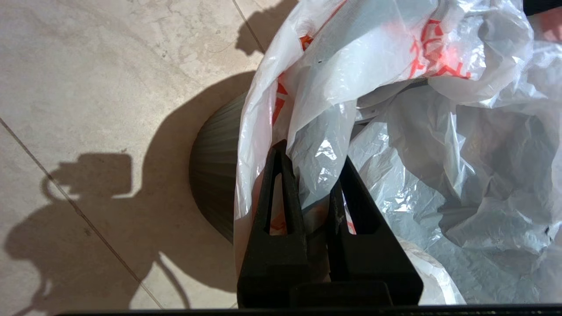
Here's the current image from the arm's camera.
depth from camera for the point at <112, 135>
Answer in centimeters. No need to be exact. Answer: 34
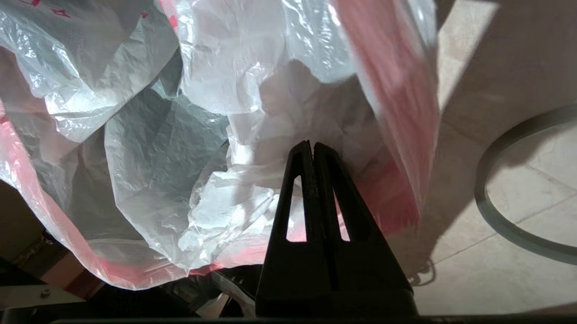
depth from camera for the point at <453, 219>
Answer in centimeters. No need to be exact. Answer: 49
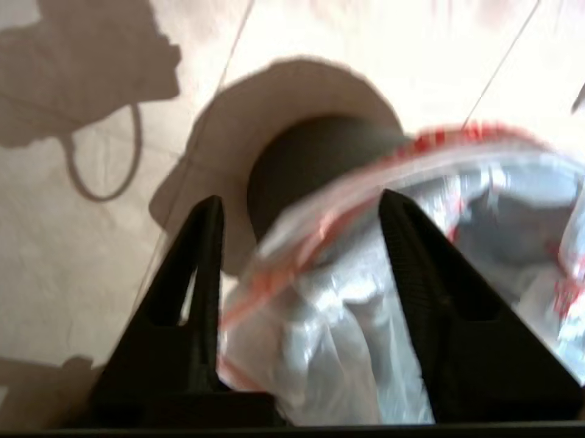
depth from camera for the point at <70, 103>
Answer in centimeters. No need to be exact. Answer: 38
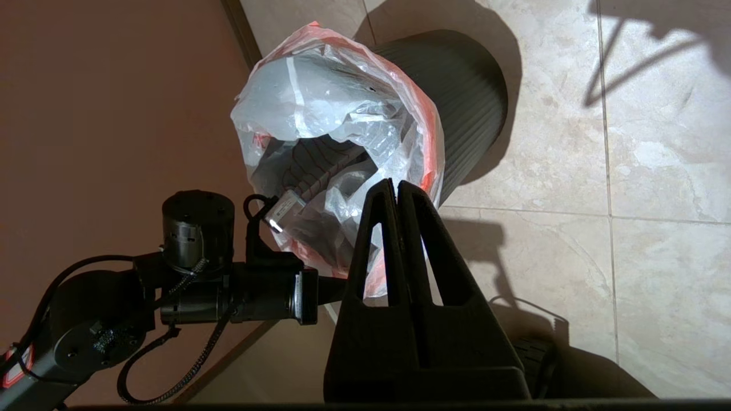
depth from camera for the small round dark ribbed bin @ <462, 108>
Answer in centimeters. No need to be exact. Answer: 41
